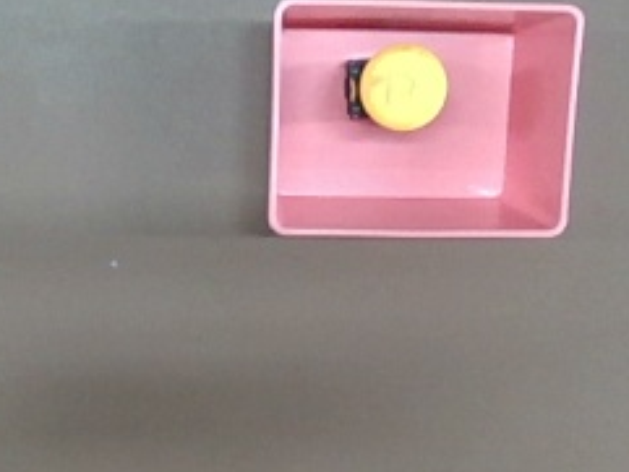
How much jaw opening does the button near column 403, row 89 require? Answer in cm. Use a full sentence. To fit around the button near column 403, row 89, the fingers should spread 4.1 cm.
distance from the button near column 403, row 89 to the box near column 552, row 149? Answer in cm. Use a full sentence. Between the button near column 403, row 89 and the box near column 552, row 149, the distance is 9.3 cm.
